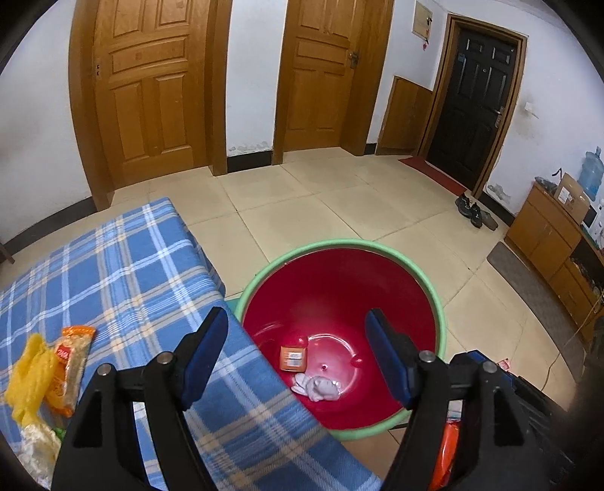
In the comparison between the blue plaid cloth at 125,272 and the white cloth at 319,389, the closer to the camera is the blue plaid cloth.
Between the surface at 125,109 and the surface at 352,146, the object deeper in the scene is the surface at 352,146.
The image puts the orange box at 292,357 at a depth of 39.3 centimetres.
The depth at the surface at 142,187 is 133.7 centimetres.
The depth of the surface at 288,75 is 124.1 centimetres.
